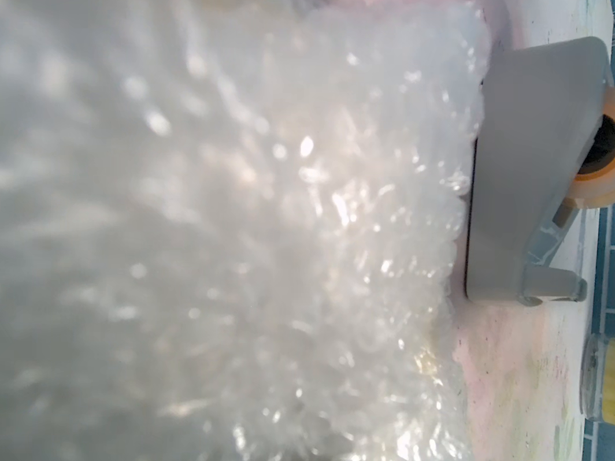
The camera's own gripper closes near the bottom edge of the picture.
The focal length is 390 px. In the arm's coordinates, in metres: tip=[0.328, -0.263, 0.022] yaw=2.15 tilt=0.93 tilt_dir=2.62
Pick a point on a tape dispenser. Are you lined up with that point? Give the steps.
Tape dispenser: pixel (537, 162)
Going straight down, the gripper lands at: (324, 450)
Error right in the picture ≈ 0.122 m
Error up in the picture ≈ 0.074 m
Picture right, in the arm's axes = (cos(yaw), sin(yaw)) = (cos(2.15), sin(2.15)) = (-0.547, 0.837)
Picture up, in the arm's axes = (-sin(yaw), cos(yaw)) = (-0.837, -0.547)
Move = error right × picture right + error up × picture up = 0.122 × (-0.547, 0.837) + 0.074 × (-0.837, -0.547) = (-0.129, 0.062) m
Target = tip + move = (0.328, -0.263) + (-0.129, 0.062) = (0.199, -0.201) m
Distance to move = √((-0.129)² + 0.062²) = 0.143 m
Lined up (within 0.02 m)? 0.143 ≥ 0.02, so no
